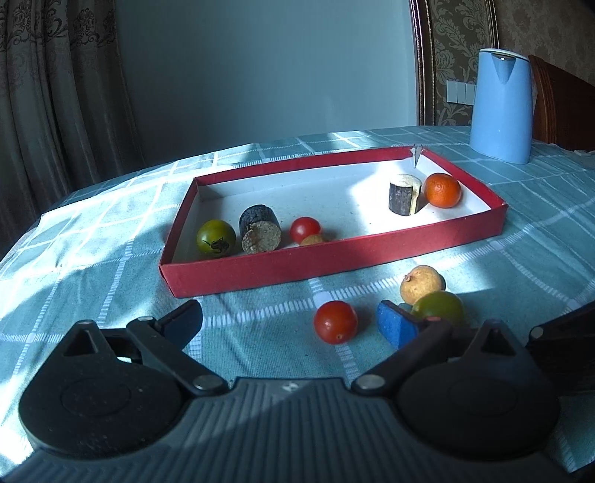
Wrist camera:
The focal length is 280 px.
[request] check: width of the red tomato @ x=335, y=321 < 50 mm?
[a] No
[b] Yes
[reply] [b] Yes
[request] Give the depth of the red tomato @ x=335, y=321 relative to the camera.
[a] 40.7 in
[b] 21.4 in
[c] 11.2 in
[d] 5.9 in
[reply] [d] 5.9 in
